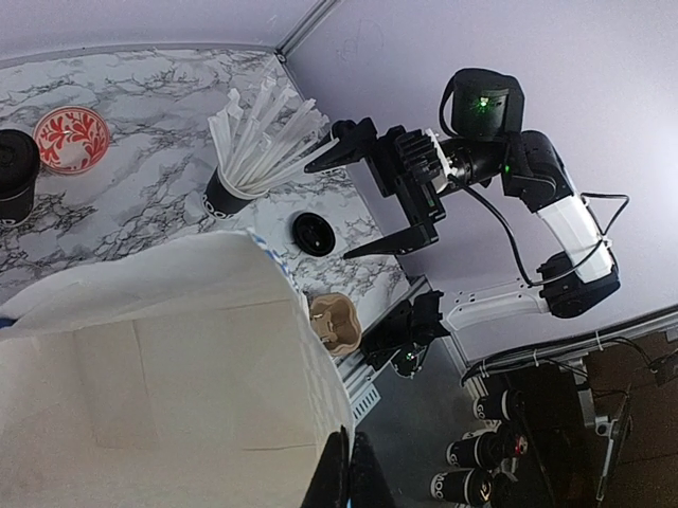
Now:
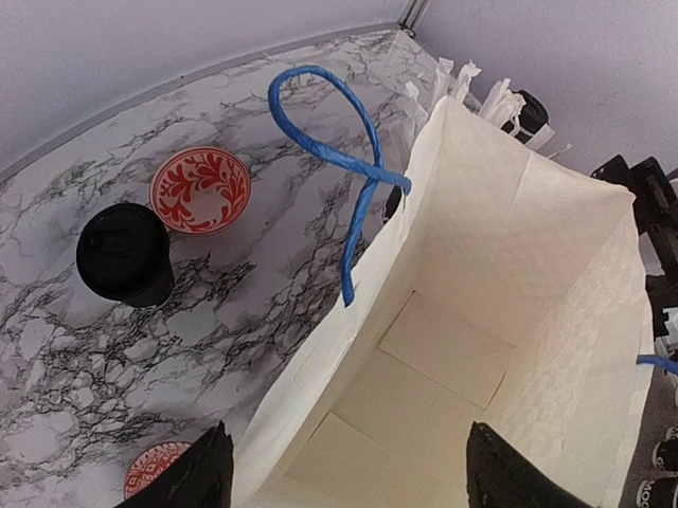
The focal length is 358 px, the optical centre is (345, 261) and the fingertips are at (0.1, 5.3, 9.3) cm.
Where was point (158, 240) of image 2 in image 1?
[32, 164]
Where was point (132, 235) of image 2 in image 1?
[16, 153]
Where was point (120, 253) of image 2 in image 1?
[3, 163]
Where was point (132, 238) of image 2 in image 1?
[15, 155]
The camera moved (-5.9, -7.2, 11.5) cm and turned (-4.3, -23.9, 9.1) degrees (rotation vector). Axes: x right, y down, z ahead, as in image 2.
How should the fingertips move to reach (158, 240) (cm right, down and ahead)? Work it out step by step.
Same point in image 1: (32, 164)
Lens distortion: too large to triangulate
Depth by eye: about 27.5 cm
Right of the camera: about -15.9 cm
Down from the camera: about -1.7 cm
From the fingertips = (right, down, depth) - fingertips = (-15.9, -1.7, 27.5) - (0.1, 5.3, 9.3) = (-16.0, -7.0, 18.2) cm
Between the fingers? no
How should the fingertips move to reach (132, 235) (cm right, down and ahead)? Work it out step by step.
Same point in image 1: (16, 153)
Lens distortion: too large to triangulate
Depth by eye: about 26.6 cm
Right of the camera: about -18.0 cm
Down from the camera: about -2.2 cm
From the fingertips = (right, down, depth) - fingertips = (-18.0, -2.2, 26.6) - (0.1, 5.3, 9.3) = (-18.1, -7.5, 17.3) cm
Between the fingers? no
